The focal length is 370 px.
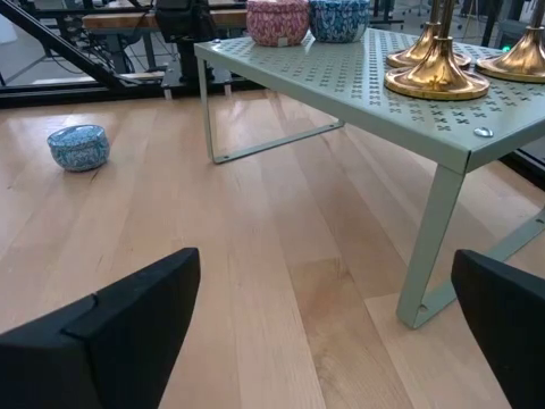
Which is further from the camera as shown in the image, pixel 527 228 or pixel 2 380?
pixel 527 228

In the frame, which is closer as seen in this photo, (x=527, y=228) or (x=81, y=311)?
(x=81, y=311)

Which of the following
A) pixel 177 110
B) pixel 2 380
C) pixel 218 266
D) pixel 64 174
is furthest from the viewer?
pixel 177 110

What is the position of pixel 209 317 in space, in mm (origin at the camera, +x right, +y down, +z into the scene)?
(-43, 79, 260)

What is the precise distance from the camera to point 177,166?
45.6 cm

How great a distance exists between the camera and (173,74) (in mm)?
707

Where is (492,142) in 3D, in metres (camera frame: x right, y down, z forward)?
(0.105, -0.030, 0.169)

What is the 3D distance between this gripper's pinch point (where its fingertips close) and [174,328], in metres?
0.046

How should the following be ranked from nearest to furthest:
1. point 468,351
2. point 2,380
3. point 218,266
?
point 2,380 → point 468,351 → point 218,266

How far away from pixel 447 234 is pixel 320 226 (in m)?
0.116

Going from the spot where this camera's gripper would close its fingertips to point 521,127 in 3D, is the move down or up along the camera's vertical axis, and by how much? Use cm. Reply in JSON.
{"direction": "up", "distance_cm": 5.8}

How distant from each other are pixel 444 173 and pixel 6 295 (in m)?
0.316

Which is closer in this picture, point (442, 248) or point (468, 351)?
point (468, 351)

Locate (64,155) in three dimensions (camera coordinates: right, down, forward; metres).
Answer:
(-0.235, -0.056, 0.432)

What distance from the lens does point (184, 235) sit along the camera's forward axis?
0.339 meters

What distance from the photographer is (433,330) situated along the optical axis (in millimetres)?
241

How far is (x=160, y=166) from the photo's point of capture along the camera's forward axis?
45.8 cm

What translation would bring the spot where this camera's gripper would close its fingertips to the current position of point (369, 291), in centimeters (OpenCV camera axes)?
(5.5, 4.7, 16.5)

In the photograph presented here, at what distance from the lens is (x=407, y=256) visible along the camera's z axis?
0.302 metres

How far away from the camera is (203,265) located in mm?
304

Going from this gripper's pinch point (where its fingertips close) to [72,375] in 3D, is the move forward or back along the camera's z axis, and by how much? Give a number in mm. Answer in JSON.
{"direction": "back", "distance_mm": 51}

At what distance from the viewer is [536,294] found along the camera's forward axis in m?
0.072

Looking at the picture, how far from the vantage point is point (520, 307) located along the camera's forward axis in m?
0.076

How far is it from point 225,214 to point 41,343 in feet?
1.007

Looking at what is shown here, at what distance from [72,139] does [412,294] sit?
404 mm

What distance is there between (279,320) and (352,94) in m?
0.159

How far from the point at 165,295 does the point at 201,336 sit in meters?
0.176
